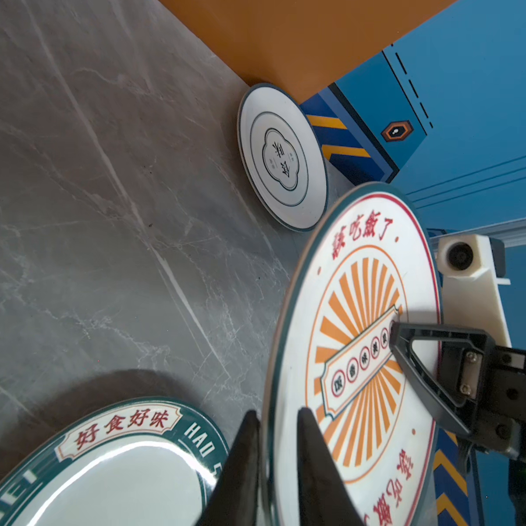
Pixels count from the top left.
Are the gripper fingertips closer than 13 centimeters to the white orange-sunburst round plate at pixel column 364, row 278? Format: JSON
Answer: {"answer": true}
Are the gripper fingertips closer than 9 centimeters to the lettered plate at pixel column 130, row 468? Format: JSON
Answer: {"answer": false}
